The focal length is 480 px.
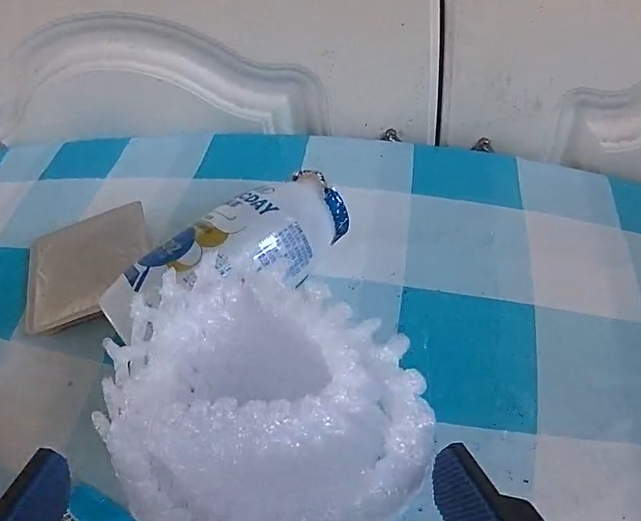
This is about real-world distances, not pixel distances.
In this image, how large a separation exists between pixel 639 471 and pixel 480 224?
12.6 cm

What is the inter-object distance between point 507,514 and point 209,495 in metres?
0.065

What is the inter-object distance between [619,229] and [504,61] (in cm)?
10.0

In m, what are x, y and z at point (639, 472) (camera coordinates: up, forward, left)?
(-0.071, 0.132, -0.120)

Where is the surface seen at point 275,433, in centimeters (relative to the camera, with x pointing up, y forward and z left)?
(-3.6, 9.6, 0.9)

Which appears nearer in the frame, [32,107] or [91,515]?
[91,515]

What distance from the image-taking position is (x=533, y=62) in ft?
0.682

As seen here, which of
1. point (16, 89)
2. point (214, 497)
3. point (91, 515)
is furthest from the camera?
point (16, 89)

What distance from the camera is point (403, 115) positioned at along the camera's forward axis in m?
0.250

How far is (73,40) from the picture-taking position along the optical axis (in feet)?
0.766

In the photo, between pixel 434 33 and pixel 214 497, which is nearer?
pixel 214 497

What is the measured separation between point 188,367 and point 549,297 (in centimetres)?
14.8

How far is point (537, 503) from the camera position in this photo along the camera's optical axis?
5.15 inches

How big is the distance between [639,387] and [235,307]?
0.158 m

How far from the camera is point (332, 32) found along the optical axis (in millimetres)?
219

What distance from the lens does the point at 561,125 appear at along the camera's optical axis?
0.230 meters

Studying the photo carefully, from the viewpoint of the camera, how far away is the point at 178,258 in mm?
150

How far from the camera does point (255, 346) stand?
0.371 ft

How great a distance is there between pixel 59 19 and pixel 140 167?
10.7 centimetres

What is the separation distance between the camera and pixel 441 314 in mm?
180

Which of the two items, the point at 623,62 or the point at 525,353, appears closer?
the point at 525,353

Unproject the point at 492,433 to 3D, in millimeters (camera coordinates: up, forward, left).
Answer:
(-57, 149, -61)

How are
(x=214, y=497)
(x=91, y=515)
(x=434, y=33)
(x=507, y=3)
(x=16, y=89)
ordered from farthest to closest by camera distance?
(x=16, y=89) → (x=434, y=33) → (x=507, y=3) → (x=91, y=515) → (x=214, y=497)
